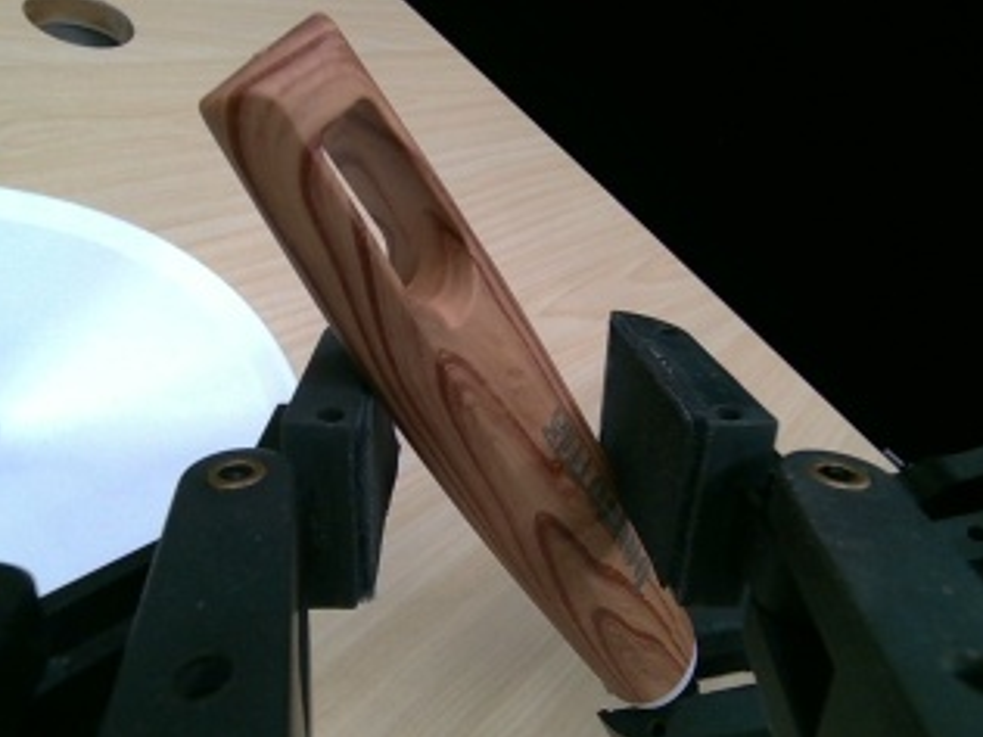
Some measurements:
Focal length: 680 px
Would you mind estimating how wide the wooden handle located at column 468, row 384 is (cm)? Best guess: 2.2 centimeters.
